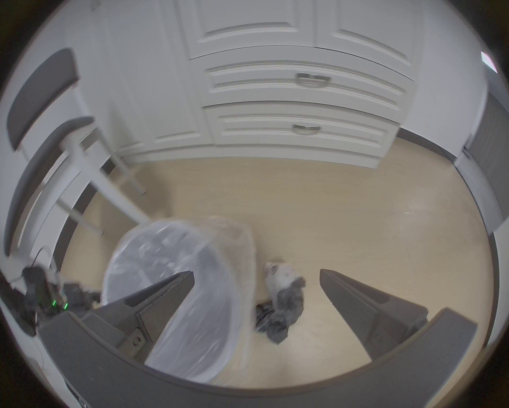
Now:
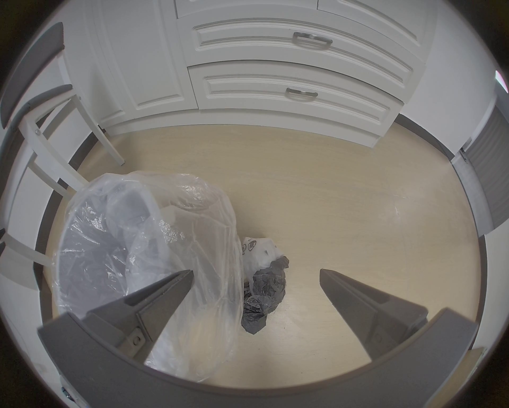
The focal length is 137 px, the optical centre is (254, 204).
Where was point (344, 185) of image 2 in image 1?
[350, 208]
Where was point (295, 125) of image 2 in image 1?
[302, 155]
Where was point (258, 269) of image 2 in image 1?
[280, 289]
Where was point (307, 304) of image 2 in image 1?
[322, 317]
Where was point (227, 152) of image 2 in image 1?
[243, 185]
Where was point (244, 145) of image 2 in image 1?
[258, 177]
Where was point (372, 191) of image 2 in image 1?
[376, 211]
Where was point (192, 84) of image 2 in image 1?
[208, 123]
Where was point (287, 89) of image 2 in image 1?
[293, 125]
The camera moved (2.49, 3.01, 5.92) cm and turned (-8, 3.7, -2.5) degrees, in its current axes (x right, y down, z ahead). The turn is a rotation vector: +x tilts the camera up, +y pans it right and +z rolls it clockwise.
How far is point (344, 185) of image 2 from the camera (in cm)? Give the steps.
In image 1: (350, 208)
Lens distortion: too large to triangulate
Depth by eye ~ 40.2 cm
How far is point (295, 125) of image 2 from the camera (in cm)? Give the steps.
In image 1: (302, 155)
Lens distortion: too large to triangulate
Depth by eye ~ 51.1 cm
